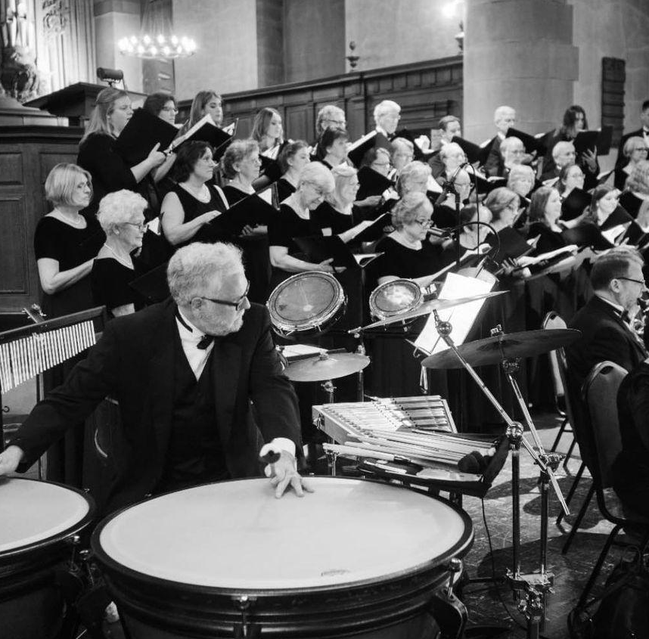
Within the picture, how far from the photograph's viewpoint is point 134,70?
1878 cm

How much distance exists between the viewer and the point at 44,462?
16.8ft

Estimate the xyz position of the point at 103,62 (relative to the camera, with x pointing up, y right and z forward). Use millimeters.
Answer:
(5254, -4520, 18413)

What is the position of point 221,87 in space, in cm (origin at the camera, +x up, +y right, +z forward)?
(441, -196, 1715)

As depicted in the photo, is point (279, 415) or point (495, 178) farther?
point (495, 178)

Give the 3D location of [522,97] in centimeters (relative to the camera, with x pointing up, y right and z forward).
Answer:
(254, 227, 1041)

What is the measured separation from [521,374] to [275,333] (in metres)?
2.20

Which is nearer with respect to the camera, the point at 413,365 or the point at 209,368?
the point at 209,368

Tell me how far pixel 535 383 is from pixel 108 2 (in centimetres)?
1498

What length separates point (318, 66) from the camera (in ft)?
53.8

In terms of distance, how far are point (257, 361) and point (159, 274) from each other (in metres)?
0.96

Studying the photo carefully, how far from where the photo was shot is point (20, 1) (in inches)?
541

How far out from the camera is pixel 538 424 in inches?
238

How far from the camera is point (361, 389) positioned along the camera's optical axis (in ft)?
15.1

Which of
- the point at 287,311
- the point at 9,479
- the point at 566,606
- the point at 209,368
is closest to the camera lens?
the point at 9,479

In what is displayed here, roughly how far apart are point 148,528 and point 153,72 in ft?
57.5

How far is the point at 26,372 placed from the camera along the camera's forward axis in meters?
3.15

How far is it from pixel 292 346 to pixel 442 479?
193cm

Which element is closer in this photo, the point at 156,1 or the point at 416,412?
the point at 416,412

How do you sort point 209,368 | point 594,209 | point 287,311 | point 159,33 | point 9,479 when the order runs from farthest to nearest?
point 159,33, point 594,209, point 287,311, point 209,368, point 9,479

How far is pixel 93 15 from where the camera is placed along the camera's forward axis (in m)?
18.3

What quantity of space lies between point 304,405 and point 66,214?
64.7 inches

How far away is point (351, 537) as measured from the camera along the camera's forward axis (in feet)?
6.18
